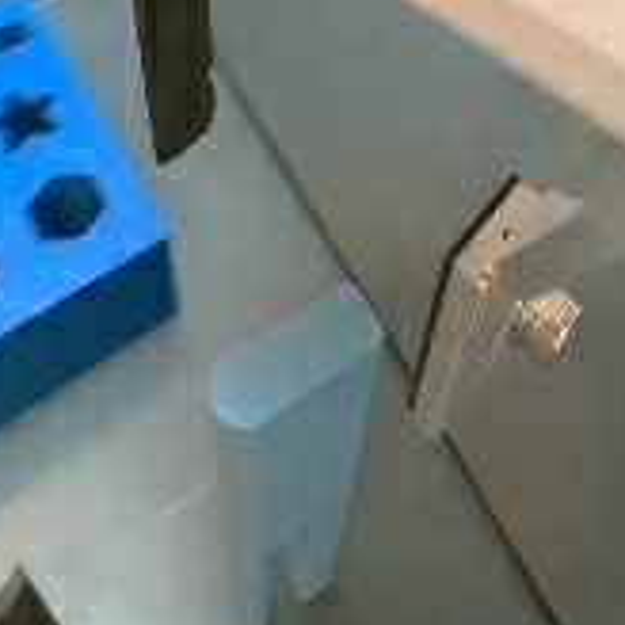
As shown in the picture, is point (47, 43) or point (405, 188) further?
point (47, 43)

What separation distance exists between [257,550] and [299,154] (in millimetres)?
254

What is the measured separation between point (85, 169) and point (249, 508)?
0.223 m

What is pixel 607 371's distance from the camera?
0.284 metres

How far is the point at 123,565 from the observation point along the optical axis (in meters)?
0.285

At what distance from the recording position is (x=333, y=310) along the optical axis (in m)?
0.178

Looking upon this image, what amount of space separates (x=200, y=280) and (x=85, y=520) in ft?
0.439

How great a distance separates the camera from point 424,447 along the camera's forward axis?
13.04 inches

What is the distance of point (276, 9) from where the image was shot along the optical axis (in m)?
0.442

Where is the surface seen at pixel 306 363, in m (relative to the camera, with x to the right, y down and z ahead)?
(-0.002, 0.011, 0.168)

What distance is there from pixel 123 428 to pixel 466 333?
0.816ft

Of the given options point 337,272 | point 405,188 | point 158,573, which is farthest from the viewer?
point 337,272

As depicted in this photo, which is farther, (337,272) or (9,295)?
(337,272)

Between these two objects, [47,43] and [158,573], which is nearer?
[158,573]

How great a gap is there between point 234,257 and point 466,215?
0.477ft

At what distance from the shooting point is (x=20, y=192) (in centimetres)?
33.1

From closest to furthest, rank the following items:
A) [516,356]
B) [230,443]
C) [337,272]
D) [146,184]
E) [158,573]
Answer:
[230,443], [158,573], [516,356], [337,272], [146,184]

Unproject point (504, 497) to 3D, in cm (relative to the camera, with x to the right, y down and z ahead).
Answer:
(9.7, 7.1, 30.6)

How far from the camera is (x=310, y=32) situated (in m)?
0.420

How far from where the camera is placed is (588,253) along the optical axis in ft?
0.312

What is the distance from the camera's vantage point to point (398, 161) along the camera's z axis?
1.201 feet

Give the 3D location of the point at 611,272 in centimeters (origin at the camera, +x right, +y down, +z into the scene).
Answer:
(13.9, -1.4, 28.8)

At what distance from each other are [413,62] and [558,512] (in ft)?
0.681
